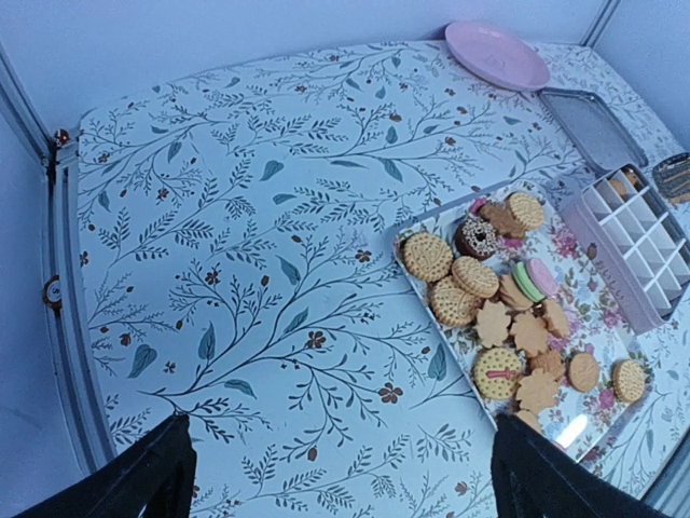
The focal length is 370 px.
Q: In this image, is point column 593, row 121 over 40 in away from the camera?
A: No
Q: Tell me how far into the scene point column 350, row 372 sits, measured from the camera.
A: 28.8 cm or so.
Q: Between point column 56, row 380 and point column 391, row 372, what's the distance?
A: That's roughly 33.1 cm.
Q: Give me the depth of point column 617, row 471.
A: Point column 617, row 471 sits about 25.9 cm away.
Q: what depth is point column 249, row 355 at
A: Somewhere near 28.5 cm.
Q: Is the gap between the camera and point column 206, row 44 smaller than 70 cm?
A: Yes
